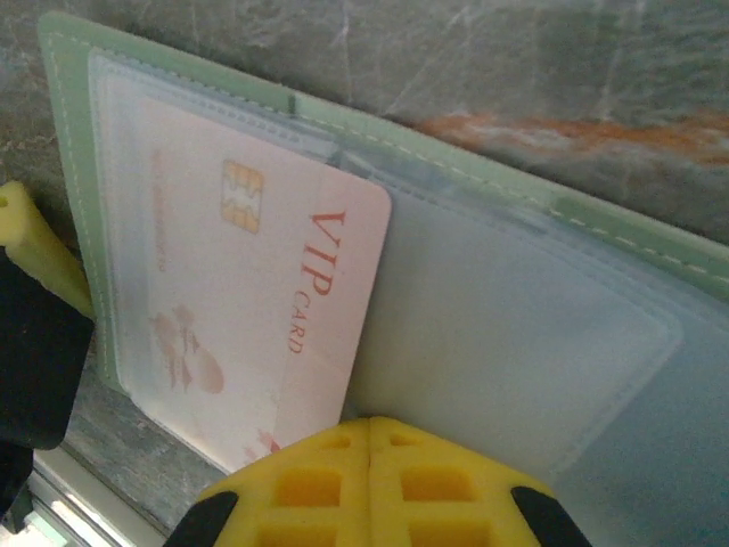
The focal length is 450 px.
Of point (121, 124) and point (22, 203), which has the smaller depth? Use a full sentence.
In the depth comparison of point (121, 124) and point (22, 203), the closer one is point (121, 124).
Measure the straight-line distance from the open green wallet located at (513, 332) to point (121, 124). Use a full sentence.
Taking depth into account, the open green wallet located at (513, 332) and point (121, 124) are 9.0 cm apart.
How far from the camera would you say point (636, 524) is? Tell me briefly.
Point (636, 524) sits 7.7 cm from the camera.
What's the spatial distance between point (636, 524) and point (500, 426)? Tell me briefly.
Between point (636, 524) and point (500, 426), the distance is 2.8 cm.
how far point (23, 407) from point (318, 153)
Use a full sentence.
The vector from point (23, 407) to point (318, 153) has a length of 9.6 cm.
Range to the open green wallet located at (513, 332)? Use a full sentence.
The camera sees the open green wallet located at (513, 332) at a depth of 7.2 cm.
